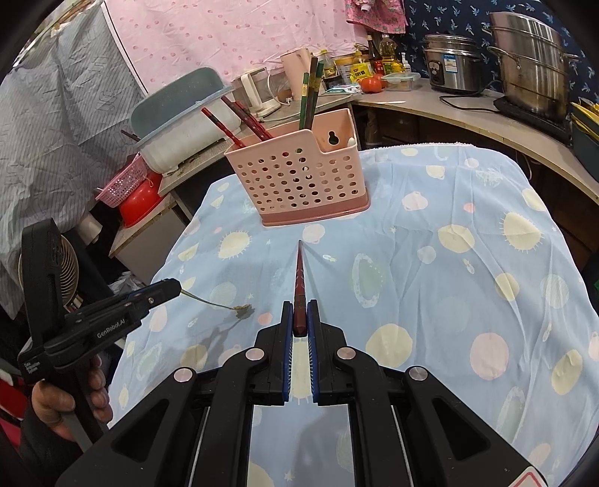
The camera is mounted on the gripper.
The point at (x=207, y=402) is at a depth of 6.2 cm.
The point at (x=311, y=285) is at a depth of 28.2 cm.
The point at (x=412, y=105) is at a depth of 57.3 cm.
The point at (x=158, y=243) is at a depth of 75.7 cm.
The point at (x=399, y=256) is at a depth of 26.5 cm.
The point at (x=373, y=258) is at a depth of 27.7 cm.
